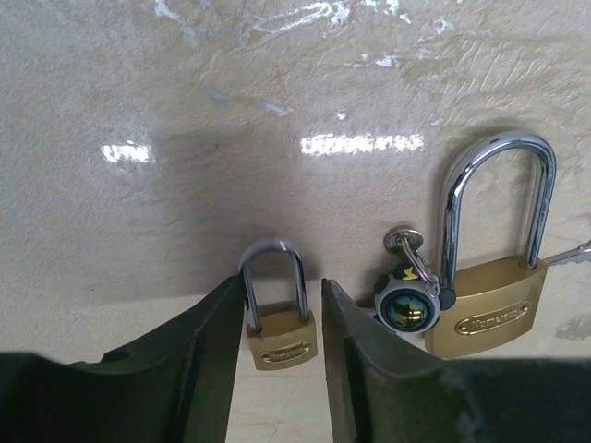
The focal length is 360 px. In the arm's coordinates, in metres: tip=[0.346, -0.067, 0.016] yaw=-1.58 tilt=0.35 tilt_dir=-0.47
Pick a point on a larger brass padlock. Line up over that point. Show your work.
Larger brass padlock: at (490, 310)
Going straight down, the gripper lands at: (280, 276)
Offset right in the image ~ 0.097 m
Offset up in the image ~ -0.022 m
Image right, in the arm's axes = (cos(yaw), sin(yaw)) = (cos(-1.58), sin(-1.58)) = (-0.009, -1.000)
Image up, in the arm's axes = (-sin(yaw), cos(yaw)) = (1.000, -0.009)
Move = offset right * image right + offset up * image up = 0.097 * (-0.009, -1.000) + (-0.022) * (1.000, -0.009) = (-0.023, -0.097) m
New position = tip + move = (0.346, -0.067) + (-0.023, -0.097) = (0.323, -0.164) m
Length of the move = sqrt((-0.023)**2 + (-0.097)**2) = 0.100 m
Lined up already (within 0.02 m)? 0.100 >= 0.02, so no
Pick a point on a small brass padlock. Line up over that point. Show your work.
Small brass padlock: at (277, 336)
Going straight down, the gripper lands at: (280, 276)
Offset right in the image ~ -0.003 m
Offset up in the image ~ -0.021 m
Image right, in the arm's axes = (cos(yaw), sin(yaw)) = (cos(-1.58), sin(-1.58)) = (-0.009, -1.000)
Image up, in the arm's axes = (-sin(yaw), cos(yaw)) = (1.000, -0.009)
Move = offset right * image right + offset up * image up = -0.003 * (-0.009, -1.000) + (-0.021) * (1.000, -0.009) = (-0.021, 0.003) m
New position = tip + move = (0.346, -0.067) + (-0.021, 0.003) = (0.325, -0.064) m
Length of the move = sqrt((-0.021)**2 + 0.003**2) = 0.021 m
Lined up already (within 0.02 m)? 0.021 >= 0.02, so no
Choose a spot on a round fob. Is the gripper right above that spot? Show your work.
Round fob: at (406, 304)
Going straight down, the gripper lands at: (280, 276)
Offset right in the image ~ 0.050 m
Offset up in the image ~ -0.008 m
Image right, in the arm's axes = (cos(yaw), sin(yaw)) = (cos(-1.58), sin(-1.58)) = (-0.009, -1.000)
Image up, in the arm's axes = (-sin(yaw), cos(yaw)) = (1.000, -0.009)
Move = offset right * image right + offset up * image up = 0.050 * (-0.009, -1.000) + (-0.008) * (1.000, -0.009) = (-0.008, -0.050) m
New position = tip + move = (0.346, -0.067) + (-0.008, -0.050) = (0.338, -0.117) m
Length of the move = sqrt((-0.008)**2 + (-0.050)**2) = 0.051 m
Lined up (within 0.02 m)? 0.051 >= 0.02, so no
